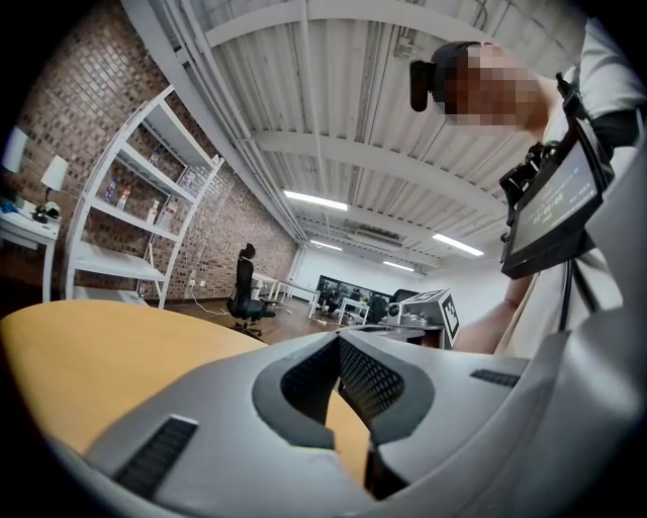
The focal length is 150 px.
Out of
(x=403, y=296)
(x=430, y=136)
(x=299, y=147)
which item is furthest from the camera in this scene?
(x=299, y=147)

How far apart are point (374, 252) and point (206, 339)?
453.9 centimetres

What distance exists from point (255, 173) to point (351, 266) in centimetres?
355.4

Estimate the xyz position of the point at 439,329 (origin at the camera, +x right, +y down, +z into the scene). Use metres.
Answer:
(0.129, 0.095, 0.155)

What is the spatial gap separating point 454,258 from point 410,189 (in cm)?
281.1

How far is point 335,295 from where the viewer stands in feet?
14.870

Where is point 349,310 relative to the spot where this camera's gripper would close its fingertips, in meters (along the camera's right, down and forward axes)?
(0.470, 1.791, 4.598)

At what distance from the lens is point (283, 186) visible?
3180 mm

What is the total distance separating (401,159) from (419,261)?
343.7 centimetres

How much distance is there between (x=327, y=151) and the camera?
174.9 centimetres

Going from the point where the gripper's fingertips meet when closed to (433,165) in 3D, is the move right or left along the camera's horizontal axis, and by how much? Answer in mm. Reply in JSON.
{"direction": "right", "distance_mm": 1305}

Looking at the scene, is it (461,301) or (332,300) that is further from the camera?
(332,300)

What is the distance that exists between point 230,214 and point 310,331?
2.687 m

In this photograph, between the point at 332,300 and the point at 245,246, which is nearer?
the point at 245,246

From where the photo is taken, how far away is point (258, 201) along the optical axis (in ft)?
9.926

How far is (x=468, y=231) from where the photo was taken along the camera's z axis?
2.419m

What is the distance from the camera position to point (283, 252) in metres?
4.787

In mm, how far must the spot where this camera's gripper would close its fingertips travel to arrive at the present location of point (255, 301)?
2079

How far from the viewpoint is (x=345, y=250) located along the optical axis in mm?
4706

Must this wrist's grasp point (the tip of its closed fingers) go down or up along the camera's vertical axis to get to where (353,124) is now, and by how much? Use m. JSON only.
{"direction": "up", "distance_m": 1.590}

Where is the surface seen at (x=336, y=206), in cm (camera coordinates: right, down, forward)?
(2.7, -74.8, 240.4)

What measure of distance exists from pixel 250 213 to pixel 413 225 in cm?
344.1

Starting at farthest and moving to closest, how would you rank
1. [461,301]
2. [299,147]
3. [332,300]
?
[332,300]
[461,301]
[299,147]

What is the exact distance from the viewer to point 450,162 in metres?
1.491

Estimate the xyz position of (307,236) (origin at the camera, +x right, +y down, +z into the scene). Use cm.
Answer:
(-85.6, -54.1, 482.3)

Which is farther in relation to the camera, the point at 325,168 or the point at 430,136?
the point at 325,168

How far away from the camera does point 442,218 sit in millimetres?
2459
